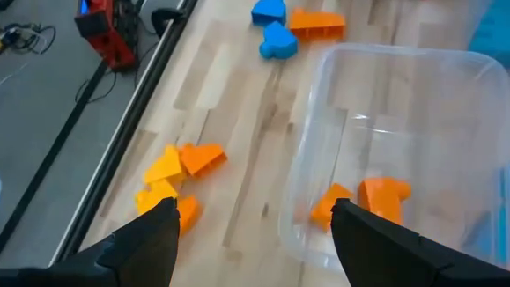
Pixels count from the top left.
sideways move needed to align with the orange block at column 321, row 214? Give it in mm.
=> 106 millimeters right
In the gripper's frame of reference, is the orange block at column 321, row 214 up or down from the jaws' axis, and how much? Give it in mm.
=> 135 millimeters down
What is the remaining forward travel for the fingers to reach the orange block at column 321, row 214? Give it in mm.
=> 227 millimeters
